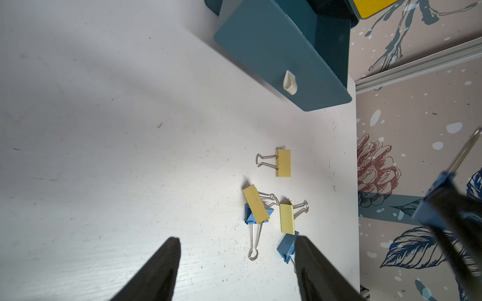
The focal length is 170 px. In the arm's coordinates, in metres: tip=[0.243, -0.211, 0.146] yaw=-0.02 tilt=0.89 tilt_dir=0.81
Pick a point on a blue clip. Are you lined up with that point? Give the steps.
Blue clip: at (285, 249)
Where the gripper would land if it went straight down: (163, 206)
Offset right in the image ≈ 0.211 m
Offset up in the image ≈ -0.092 m
Image right, in the arm's axes = (cos(yaw), sin(yaw)) = (cos(-0.02), sin(-0.02)) = (1.000, -0.020)
Image up, in the arm's axes = (-sin(yaw), cos(yaw)) = (0.020, 1.000)
Move = offset right × image right + offset up × image up = 0.211 × (1.000, -0.020) + (-0.092) × (0.020, 1.000) = (0.209, -0.096) m
Target = tip + move = (0.243, -0.211) + (0.209, -0.096) = (0.452, -0.307) m
Distance to move = √(0.209² + (-0.096)²) = 0.230 m
Lined up (within 0.02 m)? 0.230 ≥ 0.02, so no
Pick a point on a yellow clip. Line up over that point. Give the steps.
Yellow clip: at (251, 195)
Where the gripper would land if it went straight down: (163, 206)
Offset right in the image ≈ 0.125 m
Offset up in the image ≈ 0.004 m
Image right, in the arm's axes = (cos(yaw), sin(yaw)) = (cos(-0.02), sin(-0.02)) = (1.000, -0.020)
Image up, in the arm's axes = (-sin(yaw), cos(yaw)) = (0.020, 1.000)
Move = offset right × image right + offset up × image up = 0.125 × (1.000, -0.020) + 0.004 × (0.020, 1.000) = (0.125, 0.002) m
Target = tip + move = (0.243, -0.211) + (0.125, 0.002) = (0.368, -0.209) m
Distance to move = √(0.125² + 0.002²) = 0.125 m
Lined up before the move (within 0.02 m)? 0.125 ≥ 0.02, so no
